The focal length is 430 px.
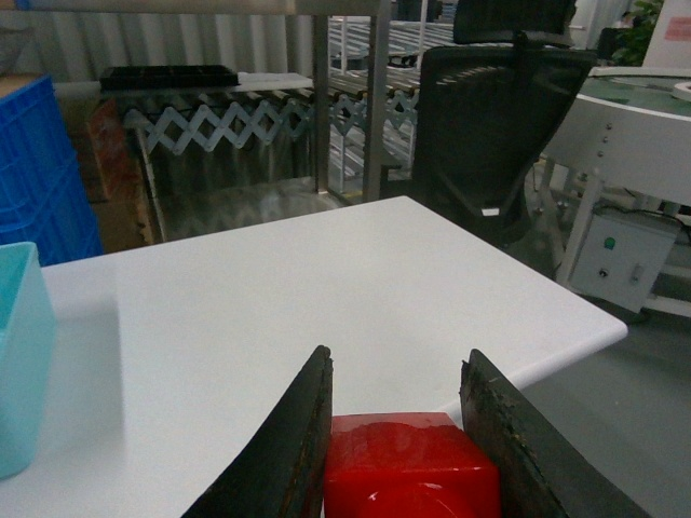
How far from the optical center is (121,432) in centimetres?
39.2

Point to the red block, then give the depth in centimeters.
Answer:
(410, 469), 7.6 centimeters

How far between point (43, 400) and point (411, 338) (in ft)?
1.287

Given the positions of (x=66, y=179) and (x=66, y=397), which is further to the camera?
(x=66, y=179)

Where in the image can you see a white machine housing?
(637, 141)

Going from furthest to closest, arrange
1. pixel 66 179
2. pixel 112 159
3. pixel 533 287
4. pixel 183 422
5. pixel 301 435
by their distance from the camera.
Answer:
pixel 112 159 → pixel 66 179 → pixel 533 287 → pixel 183 422 → pixel 301 435

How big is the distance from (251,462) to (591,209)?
1804mm

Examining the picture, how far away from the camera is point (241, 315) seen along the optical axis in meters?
0.550

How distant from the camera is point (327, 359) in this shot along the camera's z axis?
0.289ft

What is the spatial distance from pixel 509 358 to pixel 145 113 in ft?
4.895

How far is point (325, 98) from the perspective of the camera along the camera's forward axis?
1.447 metres

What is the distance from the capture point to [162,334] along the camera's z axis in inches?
20.20

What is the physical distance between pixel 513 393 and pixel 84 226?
3.597 feet

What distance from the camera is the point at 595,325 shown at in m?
0.570

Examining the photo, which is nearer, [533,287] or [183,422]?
[183,422]

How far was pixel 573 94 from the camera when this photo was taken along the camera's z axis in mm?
1147

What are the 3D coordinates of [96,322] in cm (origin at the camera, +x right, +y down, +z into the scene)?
(-31.0, 6.4, 52.6)

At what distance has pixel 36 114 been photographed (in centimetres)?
78.1

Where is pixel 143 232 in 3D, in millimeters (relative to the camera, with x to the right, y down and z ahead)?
(-567, -102, 1180)
